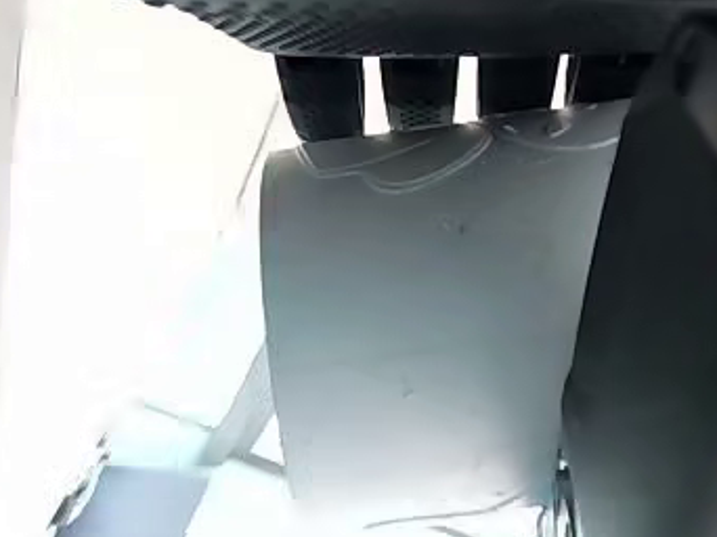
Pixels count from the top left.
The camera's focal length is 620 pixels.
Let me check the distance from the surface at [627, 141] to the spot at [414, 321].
40 millimeters

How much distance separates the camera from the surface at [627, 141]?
56 millimeters

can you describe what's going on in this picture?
it's a close-up from a gripper camera, with black textured finger-like parts along the top and a smooth grey object right below them. a dark shape fills the right side. the background is so bright that most of it is washed out to white.

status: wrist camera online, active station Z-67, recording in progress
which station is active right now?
the active station is Z-67.

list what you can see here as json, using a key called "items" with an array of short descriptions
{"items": ["black textured finger-like parts", "smooth grey object", "dark shape on the right", "blue-grey patch at the bottom left", "washed-out white background"]}

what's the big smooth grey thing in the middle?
it looks like a grey item with a shiny, plastic-like surface, though i can't tell exactly what it is.

